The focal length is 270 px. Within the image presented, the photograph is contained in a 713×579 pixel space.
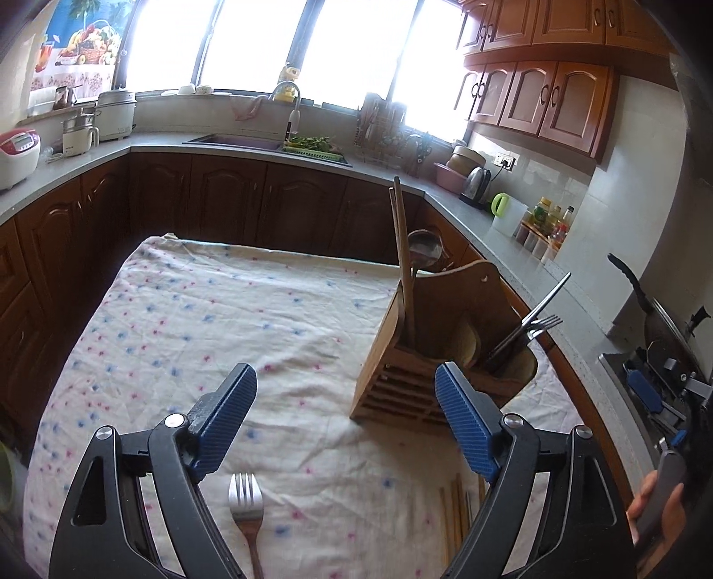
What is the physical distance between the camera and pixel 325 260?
0.486 m

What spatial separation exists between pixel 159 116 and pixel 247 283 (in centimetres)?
171.6

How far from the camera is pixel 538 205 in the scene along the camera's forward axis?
1.006m

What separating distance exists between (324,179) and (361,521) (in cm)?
116.3

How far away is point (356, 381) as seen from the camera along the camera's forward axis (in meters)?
0.313

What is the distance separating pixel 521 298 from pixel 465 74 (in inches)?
63.12

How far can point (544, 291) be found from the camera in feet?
2.003

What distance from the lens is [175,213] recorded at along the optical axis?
43.24 inches

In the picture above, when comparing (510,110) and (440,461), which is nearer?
(440,461)

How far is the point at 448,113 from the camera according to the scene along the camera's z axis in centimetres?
144.3

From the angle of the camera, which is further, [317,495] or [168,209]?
[168,209]

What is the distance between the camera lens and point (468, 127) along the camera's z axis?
1.606m

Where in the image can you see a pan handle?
(628, 276)

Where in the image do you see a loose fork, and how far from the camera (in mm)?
(245, 503), 161 mm

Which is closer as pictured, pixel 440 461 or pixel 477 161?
pixel 440 461

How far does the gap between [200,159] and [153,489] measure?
1.201 m

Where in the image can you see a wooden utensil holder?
(428, 356)

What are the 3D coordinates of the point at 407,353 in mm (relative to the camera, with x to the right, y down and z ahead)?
(50, 48, 207)

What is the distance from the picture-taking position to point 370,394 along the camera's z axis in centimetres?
24.3

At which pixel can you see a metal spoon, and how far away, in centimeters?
[424,247], 22.1 centimeters

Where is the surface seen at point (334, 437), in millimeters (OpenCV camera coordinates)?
(-9, 143, 246)

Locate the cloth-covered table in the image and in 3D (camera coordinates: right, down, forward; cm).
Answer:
[201,321], at (-18.0, 3.6, 31.5)
